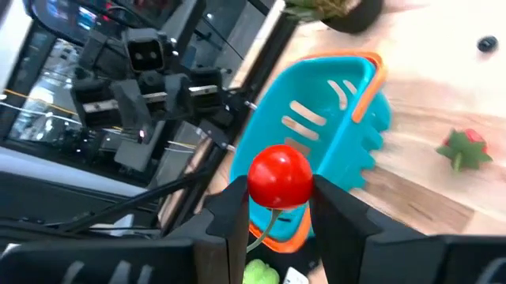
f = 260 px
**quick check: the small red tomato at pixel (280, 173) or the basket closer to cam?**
the small red tomato

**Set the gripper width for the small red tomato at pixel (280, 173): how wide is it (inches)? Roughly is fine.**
1 inch

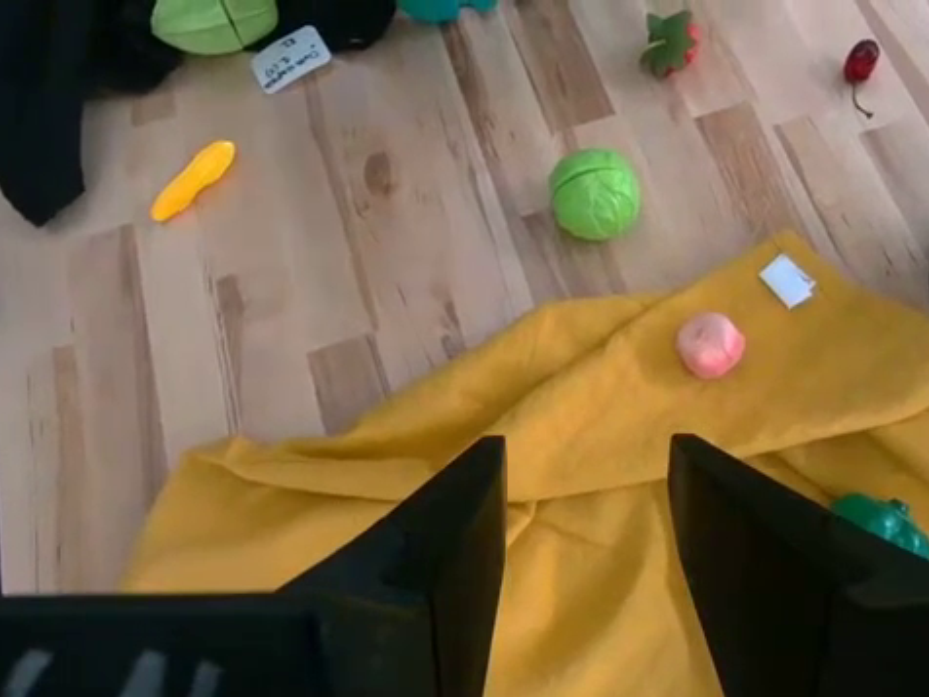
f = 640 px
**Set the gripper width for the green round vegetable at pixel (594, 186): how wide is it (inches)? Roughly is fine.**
2 inches

